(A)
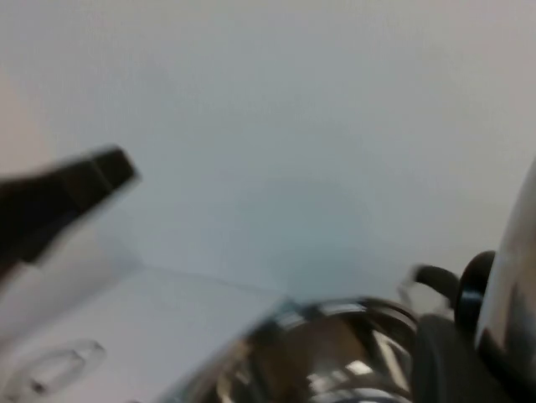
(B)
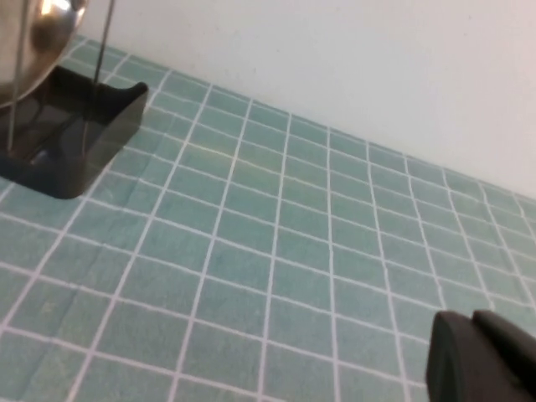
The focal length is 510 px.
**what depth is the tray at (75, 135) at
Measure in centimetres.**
41.6 centimetres

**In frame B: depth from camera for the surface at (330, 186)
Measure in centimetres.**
49.0 centimetres

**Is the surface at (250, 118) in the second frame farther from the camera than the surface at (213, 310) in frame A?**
no

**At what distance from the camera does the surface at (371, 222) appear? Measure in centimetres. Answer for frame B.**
46.8 centimetres

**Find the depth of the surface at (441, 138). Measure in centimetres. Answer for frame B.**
59.1 centimetres

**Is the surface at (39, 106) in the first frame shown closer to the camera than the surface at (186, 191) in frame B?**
no

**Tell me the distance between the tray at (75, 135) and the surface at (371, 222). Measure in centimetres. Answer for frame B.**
26.7 centimetres

